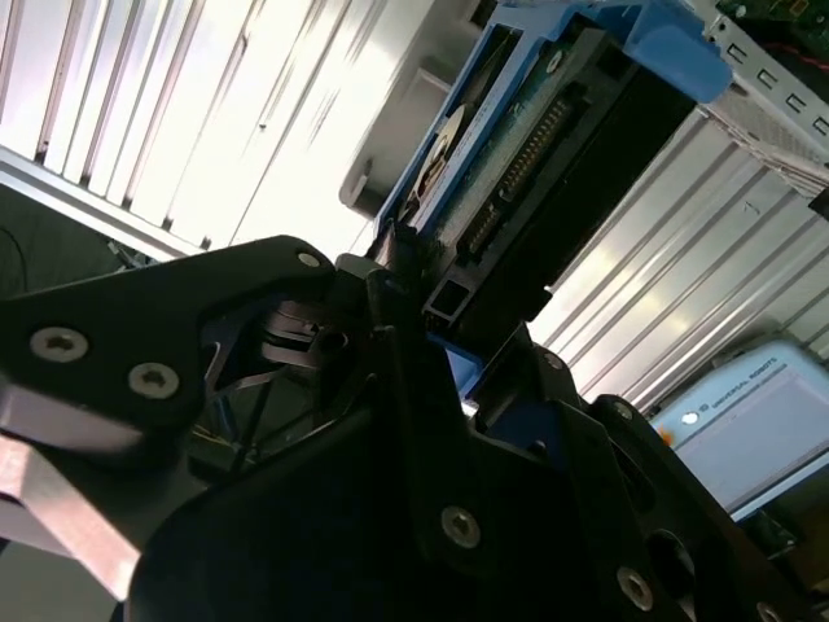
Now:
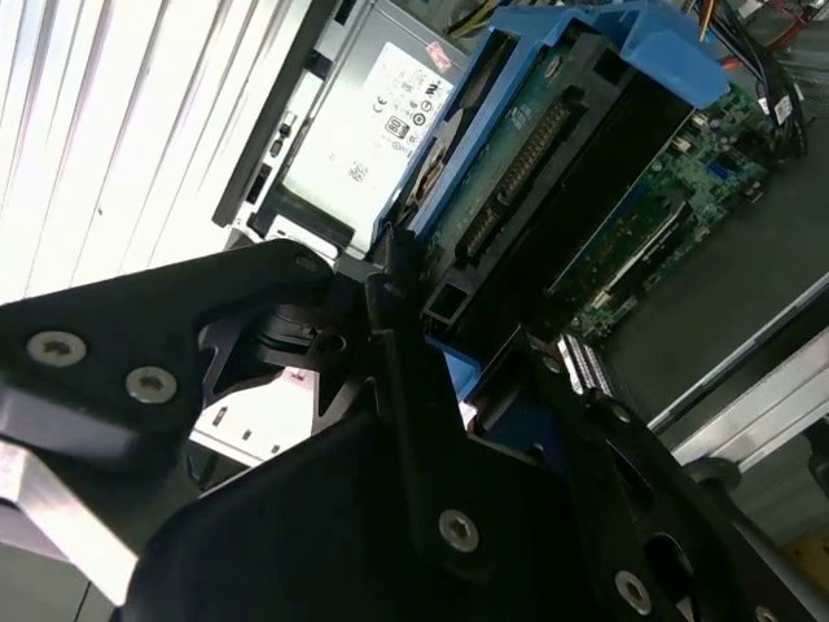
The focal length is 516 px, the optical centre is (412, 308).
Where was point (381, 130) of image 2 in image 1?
out of view
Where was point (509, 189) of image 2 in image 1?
moved
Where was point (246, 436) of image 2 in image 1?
hidden
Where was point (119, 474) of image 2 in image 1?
on the gripper
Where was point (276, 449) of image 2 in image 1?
hidden
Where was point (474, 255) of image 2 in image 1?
moved
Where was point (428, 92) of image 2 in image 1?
out of view
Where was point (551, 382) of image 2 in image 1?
on the gripper
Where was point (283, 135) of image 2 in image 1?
out of view
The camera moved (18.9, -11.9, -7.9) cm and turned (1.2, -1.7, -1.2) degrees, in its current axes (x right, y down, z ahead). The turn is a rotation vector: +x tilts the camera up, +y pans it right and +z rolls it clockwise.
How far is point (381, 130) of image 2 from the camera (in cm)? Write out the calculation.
Match in image 1: out of view, so can't triangulate
Estimated depth ≈ 29.1 cm
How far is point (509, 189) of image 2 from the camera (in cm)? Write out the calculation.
Match in image 1: it moved, so can't triangulate
Estimated depth ≈ 11.6 cm
